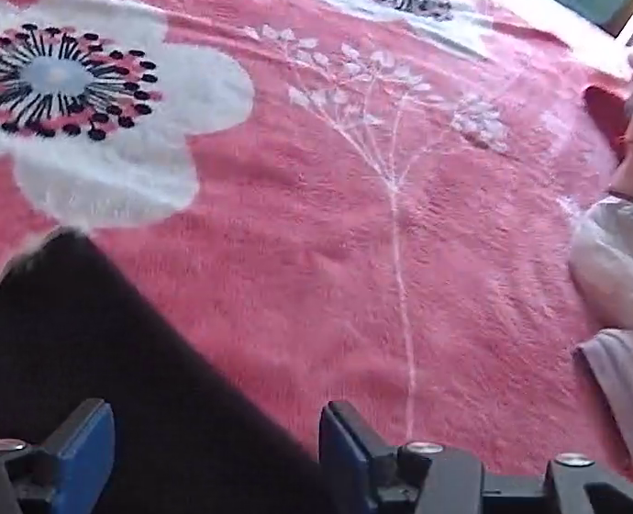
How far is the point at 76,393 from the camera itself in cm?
22.4

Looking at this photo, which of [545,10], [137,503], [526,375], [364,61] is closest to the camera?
[137,503]

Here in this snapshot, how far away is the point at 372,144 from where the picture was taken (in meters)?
0.430

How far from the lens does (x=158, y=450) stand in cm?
22.3

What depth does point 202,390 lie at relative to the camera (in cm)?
24.1

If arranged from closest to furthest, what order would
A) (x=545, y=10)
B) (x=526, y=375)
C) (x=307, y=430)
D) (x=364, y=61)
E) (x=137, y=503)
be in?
(x=137, y=503) → (x=307, y=430) → (x=526, y=375) → (x=364, y=61) → (x=545, y=10)

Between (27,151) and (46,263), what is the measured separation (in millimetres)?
87

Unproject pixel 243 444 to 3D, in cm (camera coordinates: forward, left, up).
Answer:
(23.3, 2.5, -6.6)

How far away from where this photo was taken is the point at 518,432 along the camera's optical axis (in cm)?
30.8

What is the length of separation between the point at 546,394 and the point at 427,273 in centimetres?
9.0

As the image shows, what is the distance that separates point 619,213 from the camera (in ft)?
1.441

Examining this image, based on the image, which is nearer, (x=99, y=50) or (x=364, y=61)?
(x=99, y=50)

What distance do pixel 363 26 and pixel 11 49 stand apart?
30.7 centimetres

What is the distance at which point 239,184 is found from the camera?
353mm

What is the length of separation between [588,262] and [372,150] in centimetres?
15.5

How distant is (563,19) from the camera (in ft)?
3.070

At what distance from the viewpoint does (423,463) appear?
0.348 feet

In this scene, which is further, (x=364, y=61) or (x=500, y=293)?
(x=364, y=61)

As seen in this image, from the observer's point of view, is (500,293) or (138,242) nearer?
(138,242)

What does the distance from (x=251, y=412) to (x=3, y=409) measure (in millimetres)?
88

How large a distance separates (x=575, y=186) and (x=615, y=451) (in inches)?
9.91

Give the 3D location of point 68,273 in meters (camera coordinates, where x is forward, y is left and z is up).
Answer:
(0.248, 0.094, -0.006)

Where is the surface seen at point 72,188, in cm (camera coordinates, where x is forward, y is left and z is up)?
(30.3, 11.3, 3.2)
